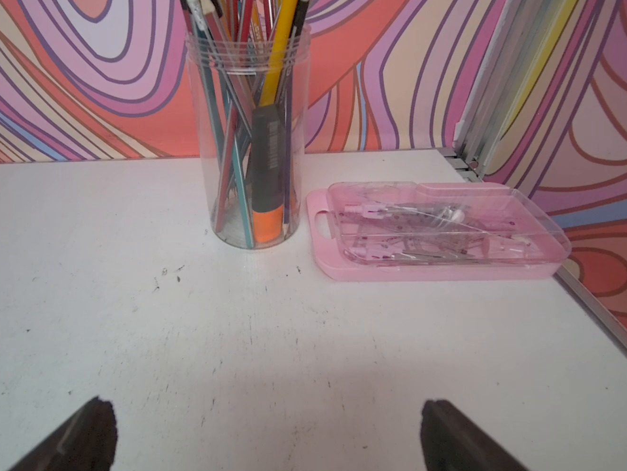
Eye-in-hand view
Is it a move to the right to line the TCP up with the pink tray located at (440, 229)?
Yes
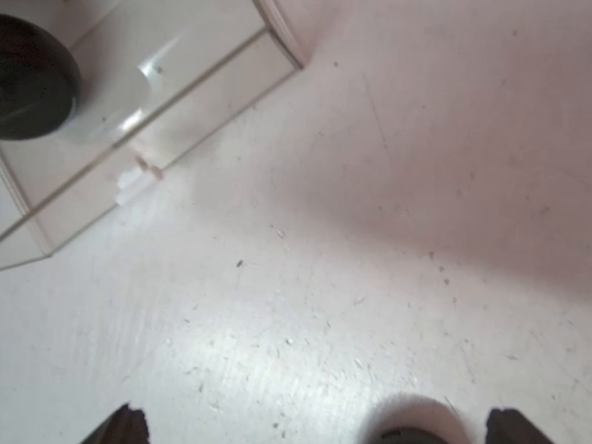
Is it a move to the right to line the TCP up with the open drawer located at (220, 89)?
No
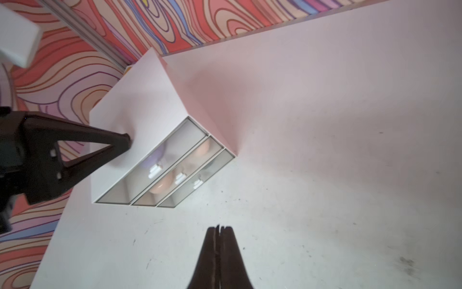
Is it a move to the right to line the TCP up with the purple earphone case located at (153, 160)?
No
